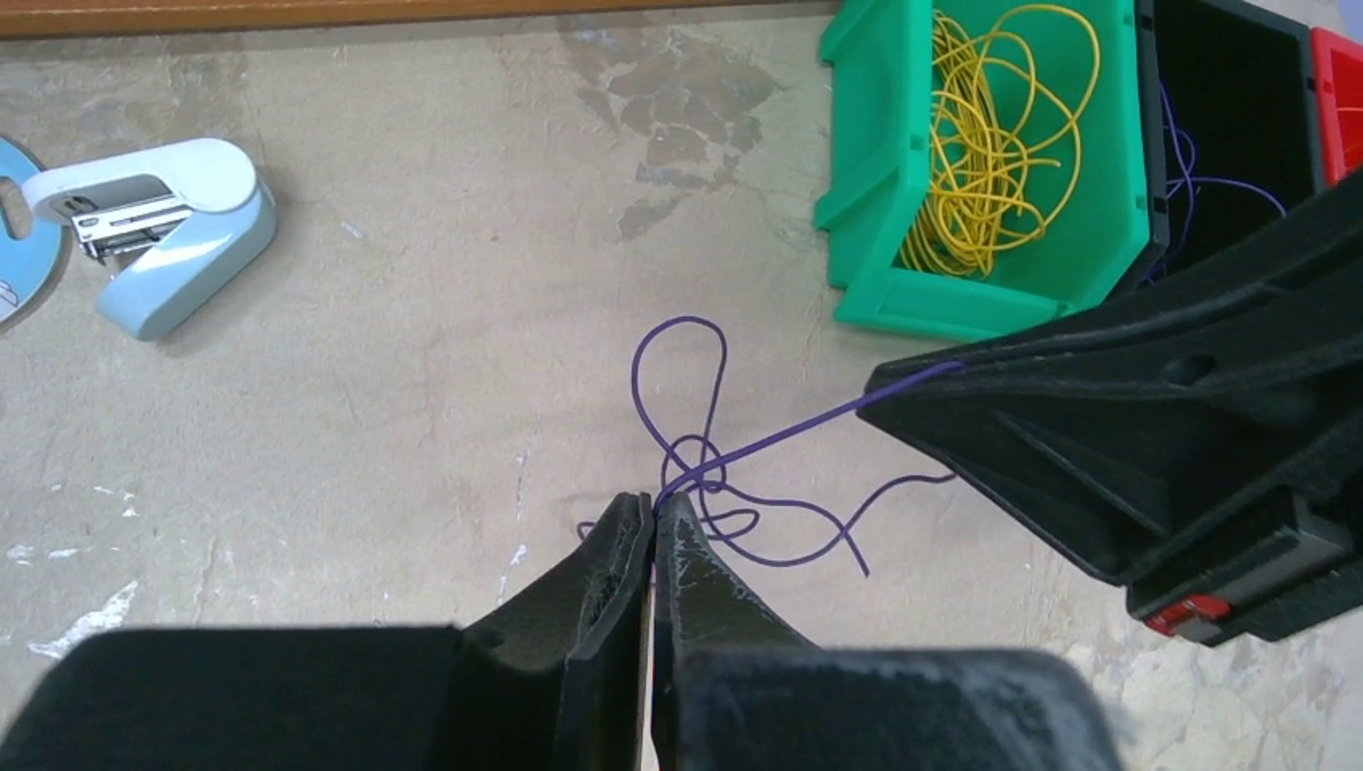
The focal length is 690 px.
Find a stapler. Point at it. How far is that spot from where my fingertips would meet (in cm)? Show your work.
Where the fingertips would meet: at (655, 509), depth ~ 14.8 cm
Stapler: at (167, 208), depth ~ 22.6 cm
Forward = object depth - fingertip depth = 22.6 - 14.8 = 7.8 cm
Right of the fingertips ~ -16.6 cm
Down from the fingertips ~ -8.6 cm
Straight-line distance = sqrt(forward**2 + right**2 + down**2) = sqrt(7.8**2 + (-16.6)**2 + (-8.6)**2) = 20.3 cm
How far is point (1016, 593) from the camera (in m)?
0.336
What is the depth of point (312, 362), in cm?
25.3
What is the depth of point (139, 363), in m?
0.236
